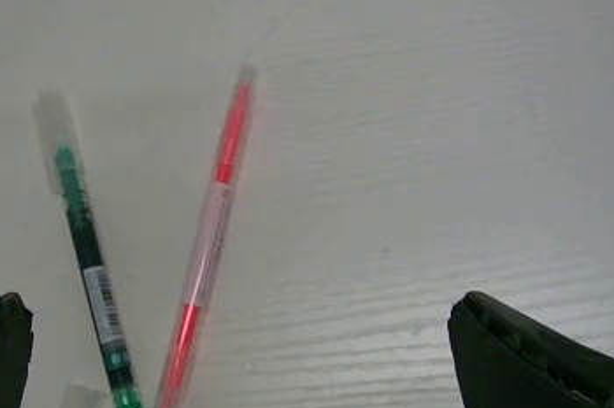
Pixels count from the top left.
A vertical line starts at the photo's centre and slides sideways. To cross the pink pen near (204, 258) before reaching a side edge, which way should it slide, right or left? Left.
Sweeping your eyes across this photo in one direction, from which side, left or right, should you start so that the pink pen near (204, 258) is seen before the dark green pen near (92, 274)? Right.
If you stood beside the camera facing the same way as the lens, which side is the dark green pen near (92, 274) on, left or right? Left.
